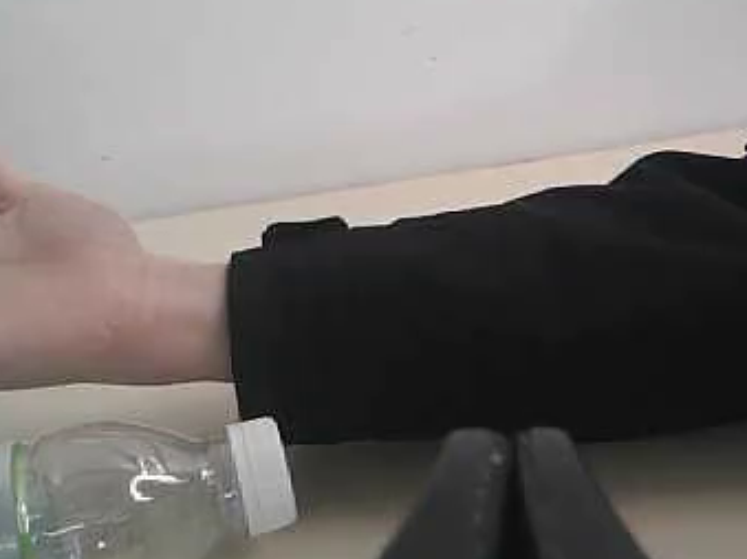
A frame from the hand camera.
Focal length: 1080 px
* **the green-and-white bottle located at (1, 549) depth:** 13.5 in.
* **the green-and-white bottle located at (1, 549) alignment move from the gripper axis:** 6.2 in to the left and 5.8 in down.
